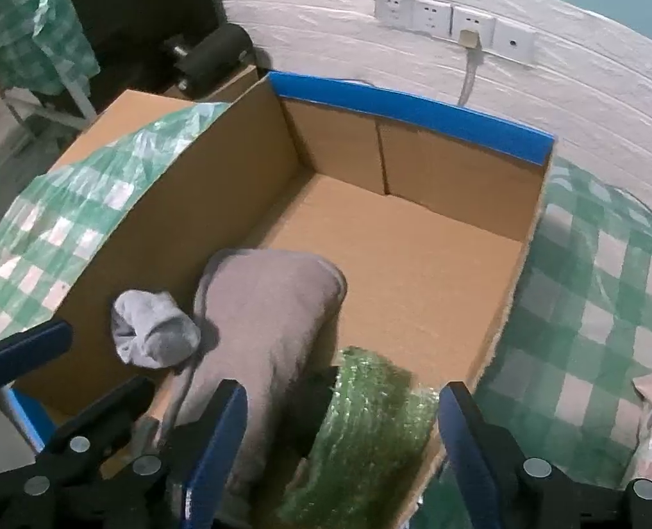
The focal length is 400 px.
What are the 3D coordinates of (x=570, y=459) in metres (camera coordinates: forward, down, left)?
(0.214, 0.134, -0.171)

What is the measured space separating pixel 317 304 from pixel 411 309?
6.9cm

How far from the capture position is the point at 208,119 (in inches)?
16.79

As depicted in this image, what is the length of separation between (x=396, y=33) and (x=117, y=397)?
85.2cm

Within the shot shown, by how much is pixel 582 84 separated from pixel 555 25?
12.4 cm

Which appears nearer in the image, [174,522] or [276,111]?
[174,522]

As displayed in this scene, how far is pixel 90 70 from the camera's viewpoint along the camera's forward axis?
616mm

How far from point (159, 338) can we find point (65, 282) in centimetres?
23.0

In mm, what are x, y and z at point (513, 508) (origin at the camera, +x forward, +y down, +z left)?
(60, 47, -36)

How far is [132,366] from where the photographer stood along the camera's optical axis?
0.893ft

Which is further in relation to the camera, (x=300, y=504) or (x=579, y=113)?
(x=579, y=113)

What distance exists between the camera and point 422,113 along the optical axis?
24.1 centimetres

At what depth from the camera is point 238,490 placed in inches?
7.63

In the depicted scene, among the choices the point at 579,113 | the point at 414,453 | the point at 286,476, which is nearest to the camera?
the point at 414,453

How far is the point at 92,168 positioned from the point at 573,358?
0.536m

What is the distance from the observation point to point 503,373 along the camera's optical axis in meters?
0.240

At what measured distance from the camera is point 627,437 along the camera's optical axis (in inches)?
8.40

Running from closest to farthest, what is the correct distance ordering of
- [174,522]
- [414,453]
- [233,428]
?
[174,522] → [233,428] → [414,453]

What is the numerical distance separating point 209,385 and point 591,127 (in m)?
0.788

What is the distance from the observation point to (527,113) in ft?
2.300

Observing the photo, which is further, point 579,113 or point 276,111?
point 579,113

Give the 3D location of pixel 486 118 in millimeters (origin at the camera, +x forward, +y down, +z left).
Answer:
(213, -89, -95)

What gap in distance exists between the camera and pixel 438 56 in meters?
0.729
